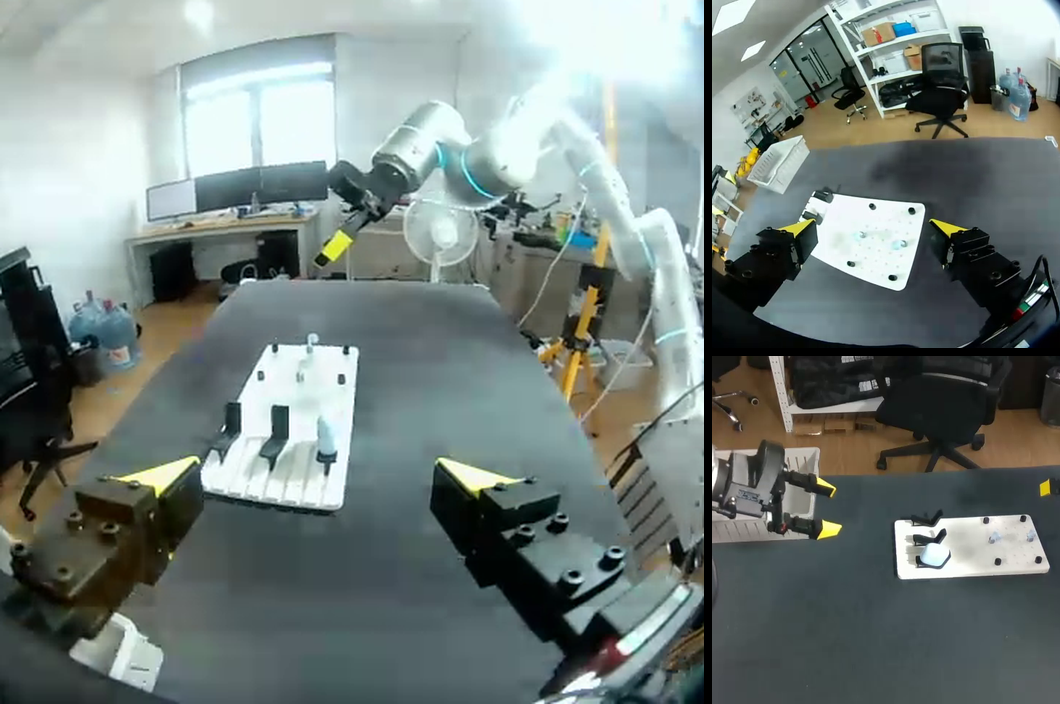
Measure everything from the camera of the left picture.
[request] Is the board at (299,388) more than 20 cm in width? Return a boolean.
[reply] false
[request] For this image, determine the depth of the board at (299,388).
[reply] 44.8 cm
